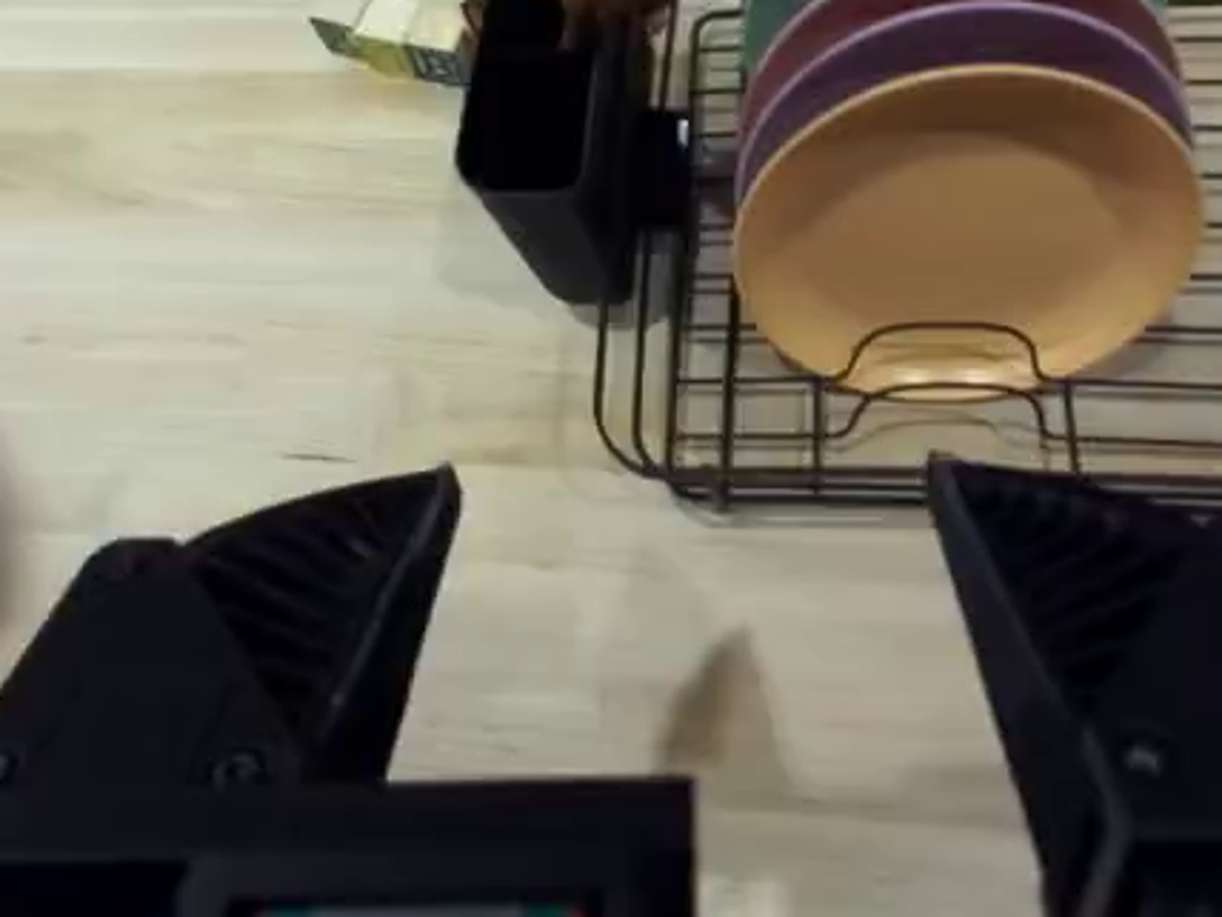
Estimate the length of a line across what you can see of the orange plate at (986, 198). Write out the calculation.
Real size ≈ 17.2 cm
Edges: (738, 232), (1200, 232)
Size in pixels = 1200 − 738 = 462 px
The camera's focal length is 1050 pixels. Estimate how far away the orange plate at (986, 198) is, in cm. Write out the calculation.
Depth = focal length × real size / size in pixels = 1050 × 17.2 / 462 = 39.1 cm
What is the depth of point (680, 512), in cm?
47.2
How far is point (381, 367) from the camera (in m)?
0.516
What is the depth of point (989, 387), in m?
0.425
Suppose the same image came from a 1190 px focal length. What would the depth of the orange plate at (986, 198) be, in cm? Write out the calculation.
Depth = focal length × real size / size in pixels = 1190 × 17.2 / 462 = 44.3 cm
